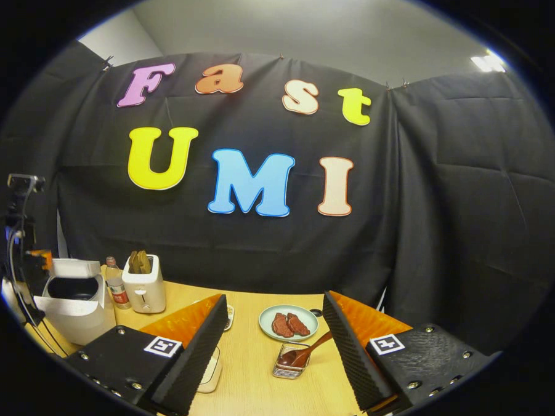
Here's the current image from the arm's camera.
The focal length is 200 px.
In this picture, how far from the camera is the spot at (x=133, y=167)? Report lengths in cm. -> 71 centimeters
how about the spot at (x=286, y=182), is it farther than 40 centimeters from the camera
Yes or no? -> yes
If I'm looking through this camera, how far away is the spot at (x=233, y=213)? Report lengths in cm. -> 82 centimeters
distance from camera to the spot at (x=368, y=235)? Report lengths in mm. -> 933 millimeters
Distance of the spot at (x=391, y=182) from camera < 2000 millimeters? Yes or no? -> yes
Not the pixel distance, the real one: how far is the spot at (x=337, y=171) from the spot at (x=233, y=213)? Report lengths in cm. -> 52 centimeters
